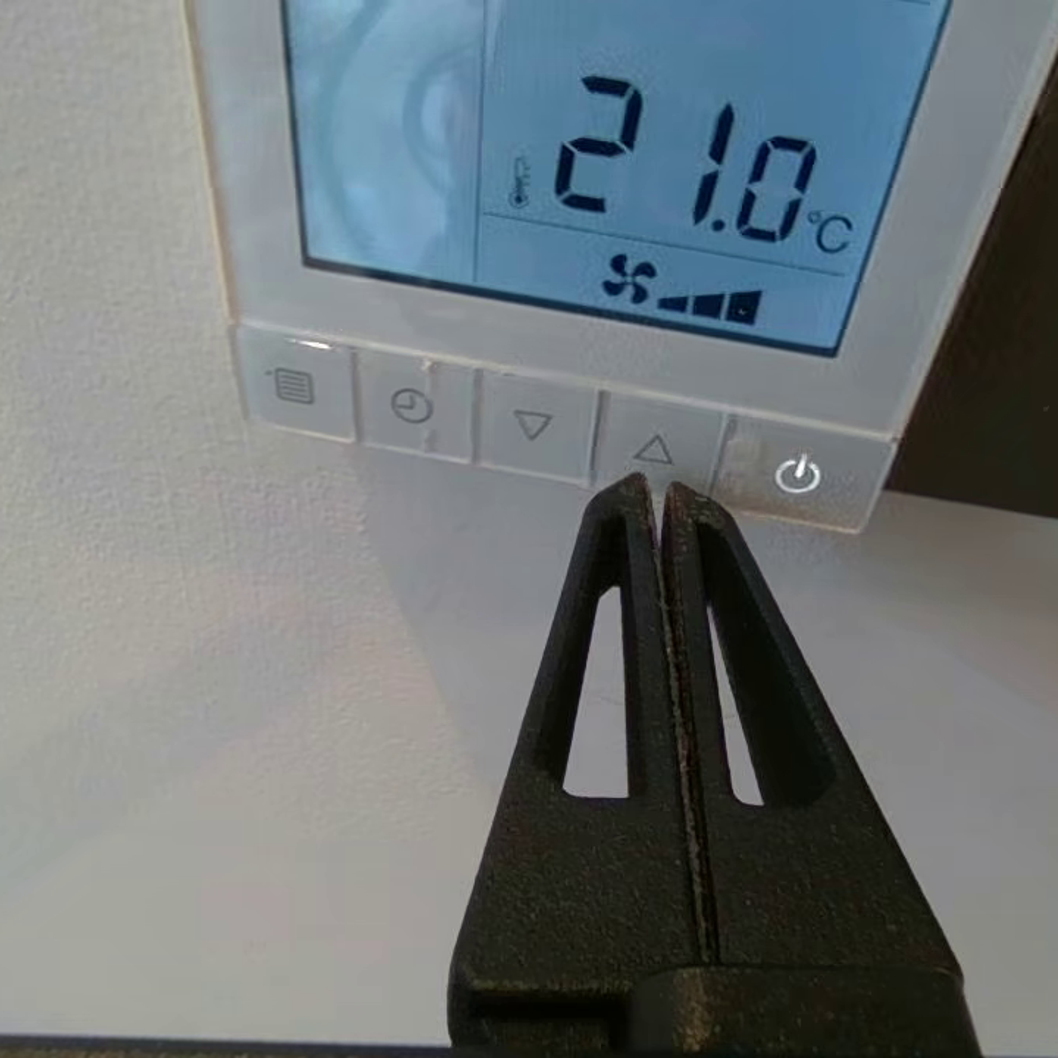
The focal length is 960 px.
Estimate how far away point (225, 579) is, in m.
0.174
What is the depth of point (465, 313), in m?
0.114
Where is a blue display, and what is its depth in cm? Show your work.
Location: (587, 156)
Edge pixels: (299, 177), (894, 177)
Size in pixels = 894 - 299 = 595 px
Actual size ≈ 6.3 cm
Depth = focal length · actual size / size in pixels = 960 · 6.3 / 595 = 10.2 cm
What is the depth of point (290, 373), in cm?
12.3
